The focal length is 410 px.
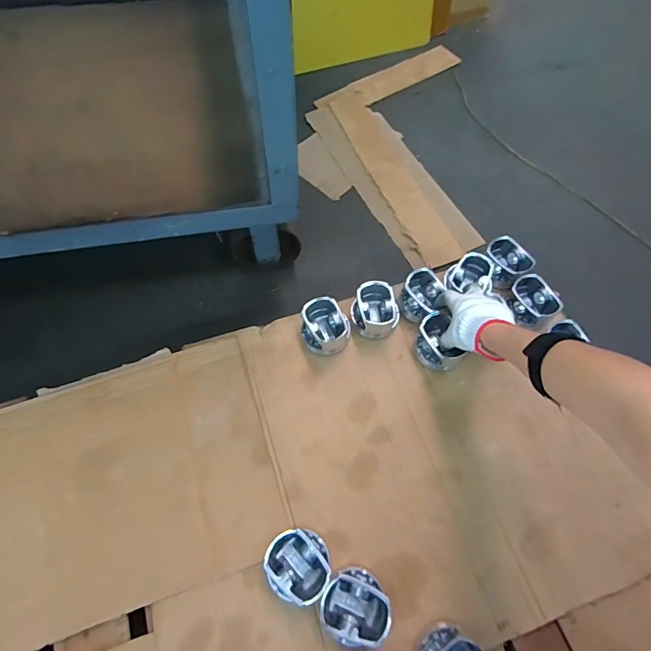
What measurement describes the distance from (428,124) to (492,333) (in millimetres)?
788

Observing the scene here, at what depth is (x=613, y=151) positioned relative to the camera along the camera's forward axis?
1.031m

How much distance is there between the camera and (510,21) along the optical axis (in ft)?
3.814

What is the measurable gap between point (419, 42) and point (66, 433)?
131.4 centimetres

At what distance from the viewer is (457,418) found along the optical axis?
0.586 m

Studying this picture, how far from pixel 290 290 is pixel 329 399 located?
300 mm

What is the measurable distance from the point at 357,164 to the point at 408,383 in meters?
0.598

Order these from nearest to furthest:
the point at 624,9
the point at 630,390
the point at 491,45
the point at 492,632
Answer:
the point at 630,390
the point at 492,632
the point at 624,9
the point at 491,45

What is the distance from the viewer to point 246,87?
0.476 metres

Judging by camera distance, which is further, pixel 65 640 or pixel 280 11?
pixel 65 640

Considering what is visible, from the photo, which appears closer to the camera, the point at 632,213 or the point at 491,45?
the point at 632,213

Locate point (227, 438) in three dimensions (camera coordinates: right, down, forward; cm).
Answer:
(-13.6, 15.7, 57.2)

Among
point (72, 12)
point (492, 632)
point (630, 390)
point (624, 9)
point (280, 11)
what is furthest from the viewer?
point (624, 9)

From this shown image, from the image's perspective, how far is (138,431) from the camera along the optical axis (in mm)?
580

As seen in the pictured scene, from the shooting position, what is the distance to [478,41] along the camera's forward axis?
46.84 inches

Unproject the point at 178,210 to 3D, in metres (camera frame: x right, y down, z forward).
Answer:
(-0.220, -0.173, 0.617)

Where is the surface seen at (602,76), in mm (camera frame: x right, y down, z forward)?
(681, -612, 1013)

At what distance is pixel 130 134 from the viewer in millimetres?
621

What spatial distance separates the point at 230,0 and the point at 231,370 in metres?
0.439

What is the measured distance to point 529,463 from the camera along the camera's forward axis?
56.3cm

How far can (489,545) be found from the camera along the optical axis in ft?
1.694

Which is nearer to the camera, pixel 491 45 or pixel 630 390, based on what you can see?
pixel 630 390

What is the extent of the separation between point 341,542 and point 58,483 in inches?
15.29
